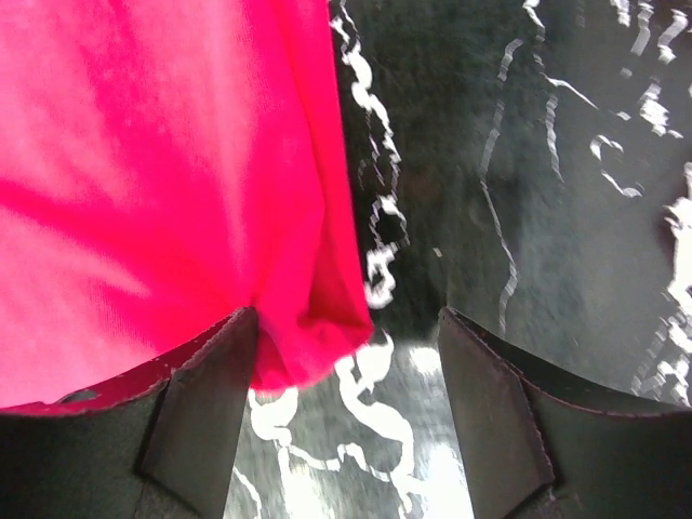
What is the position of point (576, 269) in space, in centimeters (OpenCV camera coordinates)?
(8.0, 0.2, 14.8)

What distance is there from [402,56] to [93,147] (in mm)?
105

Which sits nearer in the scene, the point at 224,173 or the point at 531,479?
the point at 531,479

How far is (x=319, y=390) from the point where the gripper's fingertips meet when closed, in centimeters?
3.8

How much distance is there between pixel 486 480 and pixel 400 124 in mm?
106

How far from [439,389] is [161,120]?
13.8cm

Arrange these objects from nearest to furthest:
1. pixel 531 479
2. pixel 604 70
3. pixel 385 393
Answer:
pixel 531 479 → pixel 604 70 → pixel 385 393

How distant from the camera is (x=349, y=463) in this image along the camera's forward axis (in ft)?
0.580

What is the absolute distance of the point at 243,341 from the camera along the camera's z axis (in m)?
0.131

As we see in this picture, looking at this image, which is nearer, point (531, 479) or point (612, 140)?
point (531, 479)

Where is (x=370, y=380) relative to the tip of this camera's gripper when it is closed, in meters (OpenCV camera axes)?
(0.010, 0.026, 0.016)

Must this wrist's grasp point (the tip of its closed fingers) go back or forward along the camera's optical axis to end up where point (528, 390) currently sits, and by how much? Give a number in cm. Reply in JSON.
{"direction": "back", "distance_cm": 7.0}

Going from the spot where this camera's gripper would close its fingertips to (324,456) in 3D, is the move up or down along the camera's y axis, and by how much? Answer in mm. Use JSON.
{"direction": "down", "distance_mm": 61}

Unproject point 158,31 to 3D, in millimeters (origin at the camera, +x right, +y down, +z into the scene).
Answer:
(-59, -72, 129)

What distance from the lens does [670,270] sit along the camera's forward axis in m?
0.146

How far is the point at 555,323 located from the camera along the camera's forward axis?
0.505 feet

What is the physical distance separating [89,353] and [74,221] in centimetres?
4.9

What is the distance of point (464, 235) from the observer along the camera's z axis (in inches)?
5.81

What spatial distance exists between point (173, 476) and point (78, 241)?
9.8cm

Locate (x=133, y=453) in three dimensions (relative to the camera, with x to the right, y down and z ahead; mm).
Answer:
(-34, 30, 66)

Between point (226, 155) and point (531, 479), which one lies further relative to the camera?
point (226, 155)

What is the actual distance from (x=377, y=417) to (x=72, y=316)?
0.120 m

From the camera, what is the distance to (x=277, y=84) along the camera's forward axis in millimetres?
132

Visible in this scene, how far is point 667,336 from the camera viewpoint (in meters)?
0.152

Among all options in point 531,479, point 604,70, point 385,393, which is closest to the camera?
point 531,479

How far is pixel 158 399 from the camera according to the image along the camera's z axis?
0.248 ft

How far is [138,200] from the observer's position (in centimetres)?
14.1
